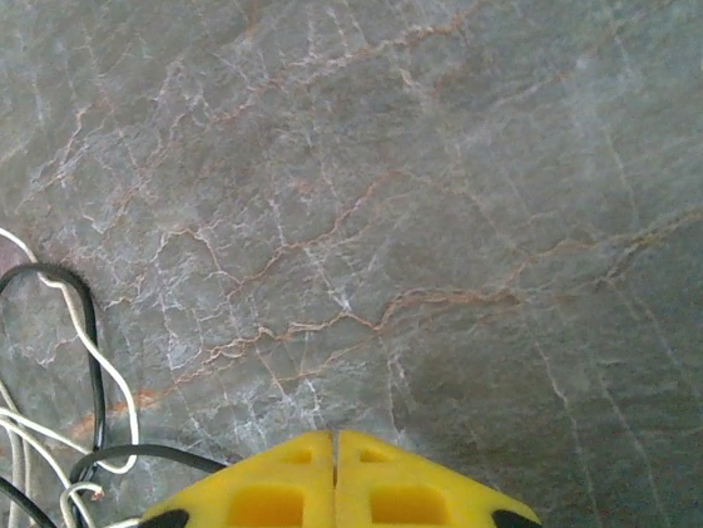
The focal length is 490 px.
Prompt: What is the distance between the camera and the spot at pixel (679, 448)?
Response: 8 cm.

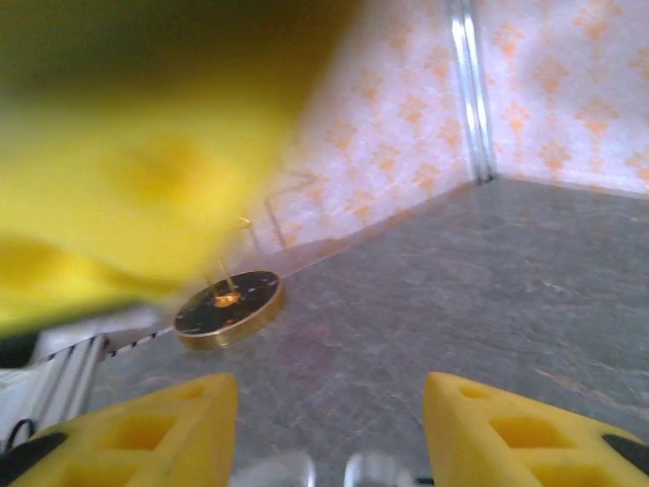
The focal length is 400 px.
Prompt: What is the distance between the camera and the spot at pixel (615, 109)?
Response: 51 cm.

